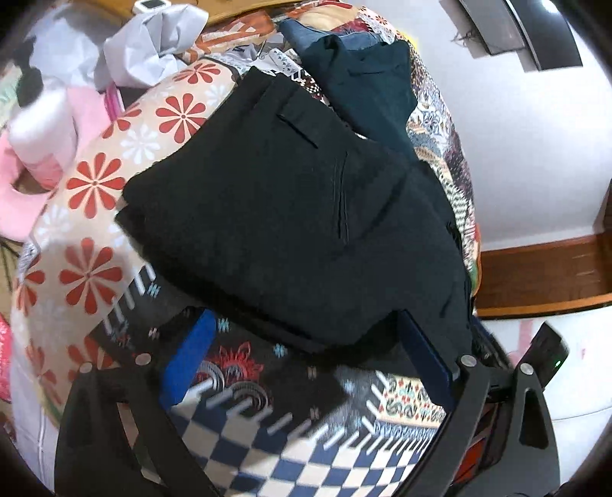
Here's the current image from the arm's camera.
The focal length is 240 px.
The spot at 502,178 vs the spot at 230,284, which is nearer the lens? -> spot at 230,284
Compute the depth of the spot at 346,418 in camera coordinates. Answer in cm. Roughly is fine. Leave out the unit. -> 10
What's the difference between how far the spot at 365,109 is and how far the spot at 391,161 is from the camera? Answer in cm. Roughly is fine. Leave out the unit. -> 7
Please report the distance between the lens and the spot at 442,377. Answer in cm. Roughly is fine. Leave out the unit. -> 6
